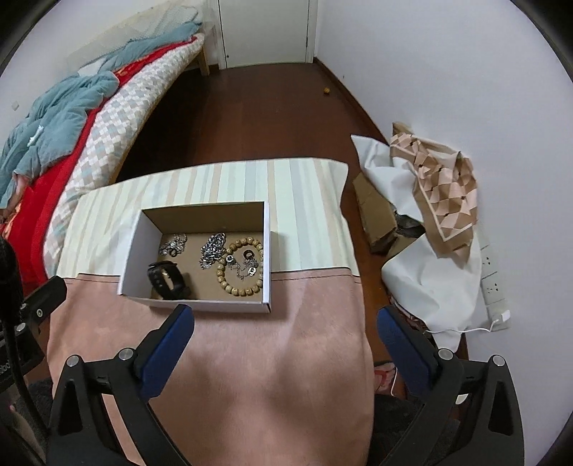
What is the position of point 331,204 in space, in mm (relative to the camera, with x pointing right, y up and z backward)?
(76, 64, -350)

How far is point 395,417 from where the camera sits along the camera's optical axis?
0.261 m

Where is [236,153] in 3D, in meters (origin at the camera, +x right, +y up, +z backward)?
(-0.242, 0.452, -1.022)

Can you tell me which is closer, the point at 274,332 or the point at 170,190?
the point at 274,332

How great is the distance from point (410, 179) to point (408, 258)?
27.5 cm

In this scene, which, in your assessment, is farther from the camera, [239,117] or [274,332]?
[239,117]

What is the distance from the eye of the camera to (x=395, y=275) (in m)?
0.632

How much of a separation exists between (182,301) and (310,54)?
95.57 inches

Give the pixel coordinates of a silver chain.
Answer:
[213, 247]

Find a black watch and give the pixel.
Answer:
(168, 276)

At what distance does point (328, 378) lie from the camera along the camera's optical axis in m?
0.234

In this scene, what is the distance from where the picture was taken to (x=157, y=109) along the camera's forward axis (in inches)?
50.87

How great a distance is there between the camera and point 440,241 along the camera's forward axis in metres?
0.534

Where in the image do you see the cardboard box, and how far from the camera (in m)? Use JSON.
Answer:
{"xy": [201, 303], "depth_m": 0.211}

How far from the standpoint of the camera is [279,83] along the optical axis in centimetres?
141.4

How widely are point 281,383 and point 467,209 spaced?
64.8 centimetres

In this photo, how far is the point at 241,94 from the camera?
4.358 feet

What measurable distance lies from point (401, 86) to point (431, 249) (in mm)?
738

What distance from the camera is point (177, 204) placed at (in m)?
0.343

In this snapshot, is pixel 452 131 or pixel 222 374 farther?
pixel 452 131

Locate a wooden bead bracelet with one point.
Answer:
(241, 267)
